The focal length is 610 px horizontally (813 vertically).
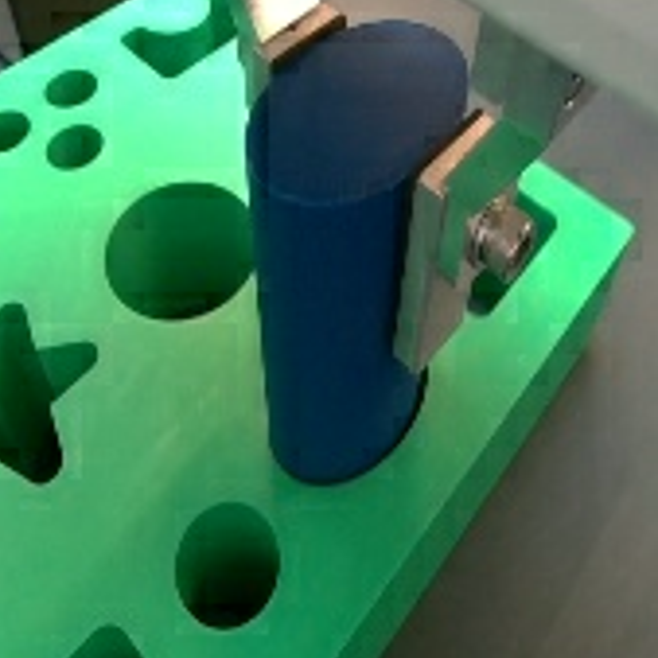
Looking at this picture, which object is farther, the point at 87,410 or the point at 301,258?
the point at 87,410

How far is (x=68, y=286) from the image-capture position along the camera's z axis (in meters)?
0.196

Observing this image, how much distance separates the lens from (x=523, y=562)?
0.682 feet

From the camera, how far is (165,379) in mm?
178

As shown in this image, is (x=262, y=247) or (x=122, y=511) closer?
(x=262, y=247)

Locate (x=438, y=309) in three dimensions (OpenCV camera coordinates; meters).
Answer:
(0.023, -0.003, 0.129)

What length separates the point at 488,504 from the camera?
0.219 metres

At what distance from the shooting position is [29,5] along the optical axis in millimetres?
320

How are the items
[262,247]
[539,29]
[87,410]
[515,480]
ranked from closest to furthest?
[539,29] → [262,247] → [87,410] → [515,480]

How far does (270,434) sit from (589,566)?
122 millimetres

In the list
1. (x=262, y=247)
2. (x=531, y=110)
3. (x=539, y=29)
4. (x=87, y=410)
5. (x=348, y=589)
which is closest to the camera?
(x=539, y=29)

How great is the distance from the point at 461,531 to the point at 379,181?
0.377ft

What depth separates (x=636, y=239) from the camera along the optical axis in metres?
0.293

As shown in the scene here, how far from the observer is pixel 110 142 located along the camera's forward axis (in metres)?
0.233

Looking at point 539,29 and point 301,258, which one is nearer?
point 539,29

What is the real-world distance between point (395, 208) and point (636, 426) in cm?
16.9

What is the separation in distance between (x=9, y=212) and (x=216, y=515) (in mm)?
118

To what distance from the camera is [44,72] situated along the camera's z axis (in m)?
0.253

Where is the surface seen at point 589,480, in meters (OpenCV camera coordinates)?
(0.097, 0.043, 0.225)

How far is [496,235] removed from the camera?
0.359 feet

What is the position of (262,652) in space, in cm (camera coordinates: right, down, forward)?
(-1.6, 5.7, 13.9)

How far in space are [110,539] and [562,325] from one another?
14.3 cm

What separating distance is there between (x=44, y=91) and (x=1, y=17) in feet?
0.528
